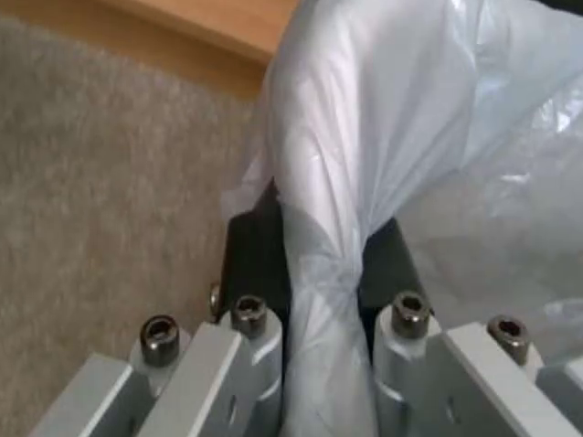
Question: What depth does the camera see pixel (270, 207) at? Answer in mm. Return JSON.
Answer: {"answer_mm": 127}

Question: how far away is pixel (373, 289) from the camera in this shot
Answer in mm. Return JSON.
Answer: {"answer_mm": 108}

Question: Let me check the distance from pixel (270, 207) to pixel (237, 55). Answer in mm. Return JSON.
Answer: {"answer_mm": 291}

